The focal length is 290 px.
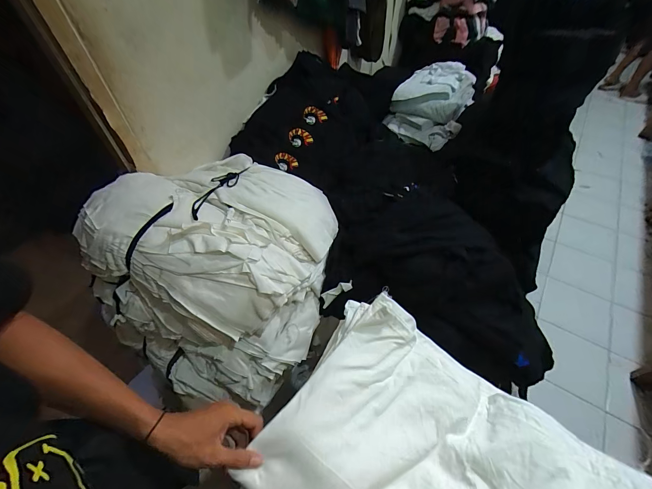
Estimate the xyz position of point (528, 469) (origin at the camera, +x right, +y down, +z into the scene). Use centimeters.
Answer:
(30.5, 33.9, 44.4)

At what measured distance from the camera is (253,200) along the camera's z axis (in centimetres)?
79.1

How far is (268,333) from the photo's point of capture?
72.9cm

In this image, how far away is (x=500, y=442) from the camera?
469 millimetres

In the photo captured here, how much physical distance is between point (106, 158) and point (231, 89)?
460 millimetres

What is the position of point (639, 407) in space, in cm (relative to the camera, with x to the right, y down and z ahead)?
(129.8, 67.4, 122.4)

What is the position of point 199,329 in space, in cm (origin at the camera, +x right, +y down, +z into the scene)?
(-28.0, 18.8, 65.3)

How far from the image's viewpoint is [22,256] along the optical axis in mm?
933

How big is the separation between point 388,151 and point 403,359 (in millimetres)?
845

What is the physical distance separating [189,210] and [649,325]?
2032 millimetres

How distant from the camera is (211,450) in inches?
15.04

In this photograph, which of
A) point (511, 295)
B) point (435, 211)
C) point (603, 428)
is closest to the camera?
point (511, 295)

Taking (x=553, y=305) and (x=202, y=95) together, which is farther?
(x=553, y=305)

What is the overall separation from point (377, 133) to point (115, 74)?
0.81 metres

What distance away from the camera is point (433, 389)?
499 mm

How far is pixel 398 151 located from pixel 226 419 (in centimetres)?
105.6

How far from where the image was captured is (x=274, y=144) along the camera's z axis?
1.11m

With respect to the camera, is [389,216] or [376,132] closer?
[389,216]

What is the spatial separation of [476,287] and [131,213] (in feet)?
2.78

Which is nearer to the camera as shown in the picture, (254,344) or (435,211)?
(254,344)

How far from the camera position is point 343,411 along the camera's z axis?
43.5 cm

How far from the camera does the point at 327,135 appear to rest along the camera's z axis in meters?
1.08

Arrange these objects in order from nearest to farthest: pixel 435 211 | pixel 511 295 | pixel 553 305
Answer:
pixel 511 295
pixel 435 211
pixel 553 305
